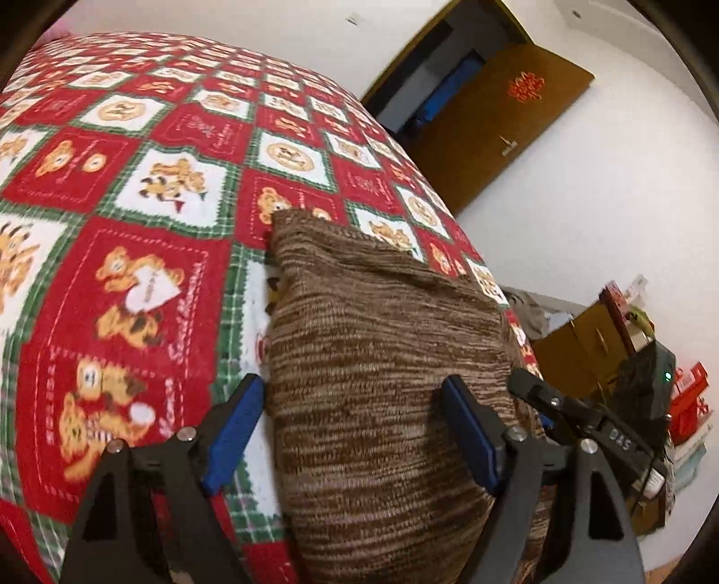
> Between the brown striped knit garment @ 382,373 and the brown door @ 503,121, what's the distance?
2376 millimeters.
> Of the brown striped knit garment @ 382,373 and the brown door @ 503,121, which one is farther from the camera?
The brown door.
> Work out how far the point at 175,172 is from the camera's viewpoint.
149 millimeters.
